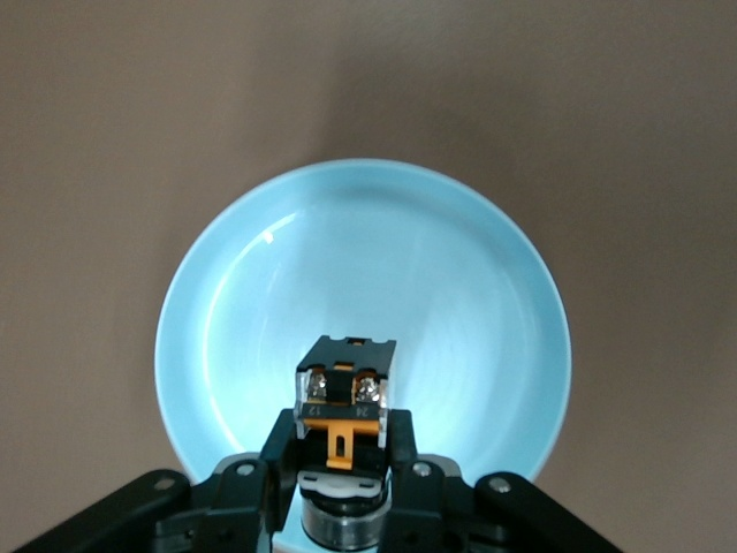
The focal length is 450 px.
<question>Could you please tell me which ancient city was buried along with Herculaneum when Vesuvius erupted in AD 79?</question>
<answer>The city of Pompeii was buried in that eruption.</answer>
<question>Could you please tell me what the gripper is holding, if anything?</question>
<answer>A black and orange electrical component</answer>
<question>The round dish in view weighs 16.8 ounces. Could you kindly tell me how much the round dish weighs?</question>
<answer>16.8 ounces</answer>
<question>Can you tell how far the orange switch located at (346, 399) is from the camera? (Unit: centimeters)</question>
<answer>Roughly 13.4 cm from the viewpoint.</answer>
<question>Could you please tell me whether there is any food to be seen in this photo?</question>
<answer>No, there isn't.</answer>
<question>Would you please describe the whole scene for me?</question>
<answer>A round, light blue plate or shallow dish rests on a plain brownish surface. In front of it, black gripper fingers hold a small black and orange electrical part with clear sides, metal screws and a silver ring at its base.</answer>
